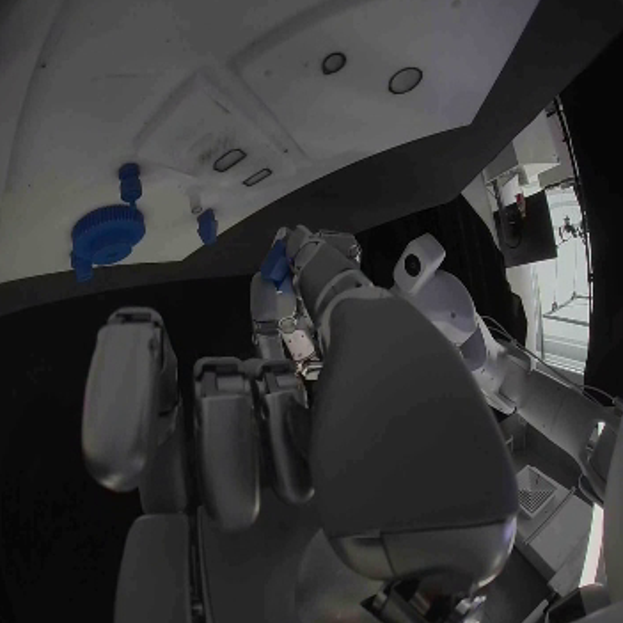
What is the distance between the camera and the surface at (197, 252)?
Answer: ~32.6 centimeters
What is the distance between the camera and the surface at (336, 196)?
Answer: ~31.5 centimeters
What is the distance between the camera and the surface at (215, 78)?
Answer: ~8.6 centimeters
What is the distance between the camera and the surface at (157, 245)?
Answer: ~23.4 centimeters
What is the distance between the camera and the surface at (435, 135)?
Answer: ~20.4 centimeters
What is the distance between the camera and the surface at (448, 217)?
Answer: ~121.8 centimeters
